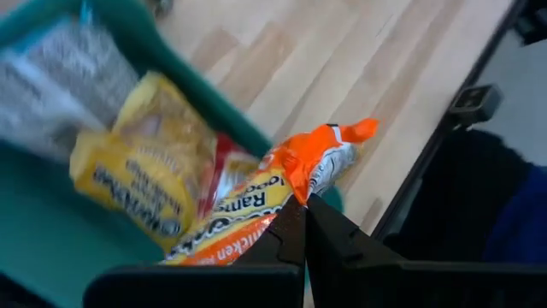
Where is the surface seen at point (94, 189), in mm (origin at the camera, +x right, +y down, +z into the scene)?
(-140, 25, 212)

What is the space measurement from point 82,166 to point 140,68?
117mm

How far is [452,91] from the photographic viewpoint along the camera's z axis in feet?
1.333

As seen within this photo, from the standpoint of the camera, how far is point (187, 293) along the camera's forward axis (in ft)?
0.117

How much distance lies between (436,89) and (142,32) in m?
0.384

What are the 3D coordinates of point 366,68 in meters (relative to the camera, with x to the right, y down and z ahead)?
(0.121, -0.118, 0.369)

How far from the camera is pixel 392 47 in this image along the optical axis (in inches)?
14.93

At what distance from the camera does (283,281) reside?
3.5 cm

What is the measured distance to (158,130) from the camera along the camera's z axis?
0.234 m

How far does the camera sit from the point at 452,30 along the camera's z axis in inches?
15.95

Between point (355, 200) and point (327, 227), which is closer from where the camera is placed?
point (327, 227)

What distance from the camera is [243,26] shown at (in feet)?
1.068

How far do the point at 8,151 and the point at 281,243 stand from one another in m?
0.312

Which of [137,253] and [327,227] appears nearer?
[327,227]

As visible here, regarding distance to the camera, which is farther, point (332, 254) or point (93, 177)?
point (93, 177)

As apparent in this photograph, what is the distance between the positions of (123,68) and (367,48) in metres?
0.294

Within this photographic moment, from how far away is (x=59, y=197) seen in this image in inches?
10.54

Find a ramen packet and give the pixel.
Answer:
[255, 201]
